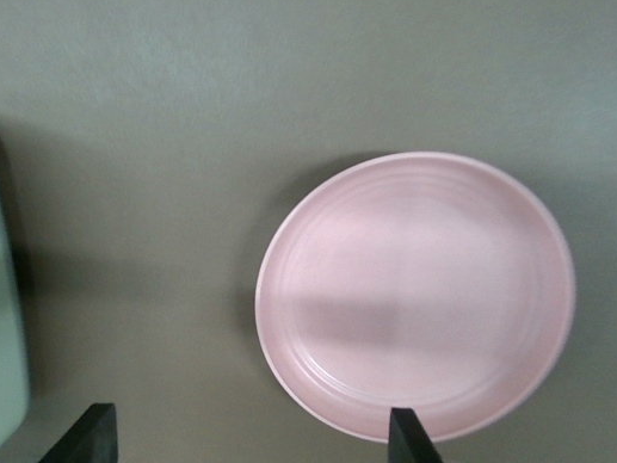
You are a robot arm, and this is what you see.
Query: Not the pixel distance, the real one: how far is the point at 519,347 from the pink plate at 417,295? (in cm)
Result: Best guess: 8.3 cm.
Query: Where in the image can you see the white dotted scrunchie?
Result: I don't see a white dotted scrunchie.
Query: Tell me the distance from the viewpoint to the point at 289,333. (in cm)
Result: I'd say 31.7 cm.
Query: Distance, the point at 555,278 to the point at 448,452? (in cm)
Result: Best guess: 15.3 cm.
